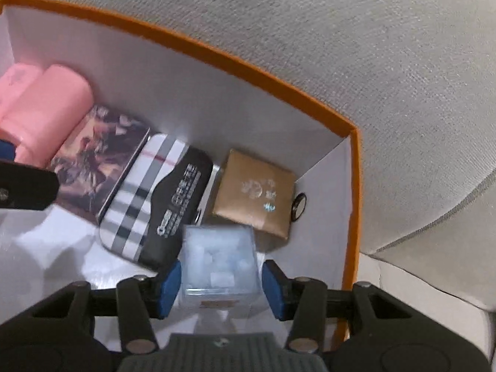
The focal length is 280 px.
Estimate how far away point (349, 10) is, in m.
0.109
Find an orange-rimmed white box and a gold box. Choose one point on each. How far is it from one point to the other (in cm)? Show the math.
Orange-rimmed white box: pixel (213, 58), depth ~ 13.1 cm
Gold box: pixel (254, 188), depth ~ 17.5 cm
Gap across the image ~ 7.1 cm
Depth gap = 17.5 - 13.1 = 4.4 cm
Distance = sqrt(gap across the image**2 + depth gap**2) = sqrt(7.1**2 + 4.4**2) = 8.4 cm
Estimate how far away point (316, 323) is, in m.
0.065
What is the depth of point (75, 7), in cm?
11.6
